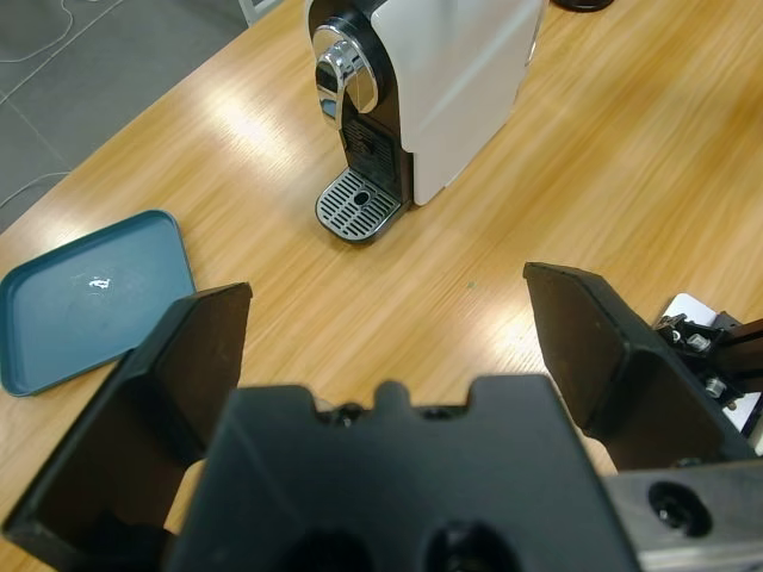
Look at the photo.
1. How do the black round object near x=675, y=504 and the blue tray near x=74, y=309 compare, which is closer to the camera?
the black round object
